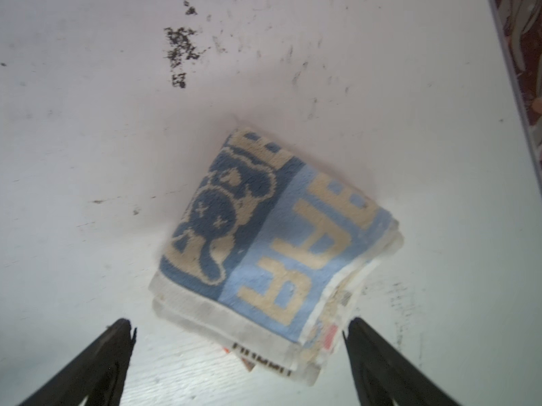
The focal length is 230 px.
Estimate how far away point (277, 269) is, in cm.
15.5
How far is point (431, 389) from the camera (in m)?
0.061
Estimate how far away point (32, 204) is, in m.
0.169
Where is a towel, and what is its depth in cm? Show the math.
Pixel: (281, 239)
Edges: (225, 347), (324, 173)
Size in pixels = sqrt((324 - 225)^2 + (347 - 173)^2) = 200 px
True size ≈ 12.2 cm
Depth = focal length * true size / size in pixels = 230 * 12.2 / 200 = 14.0 cm
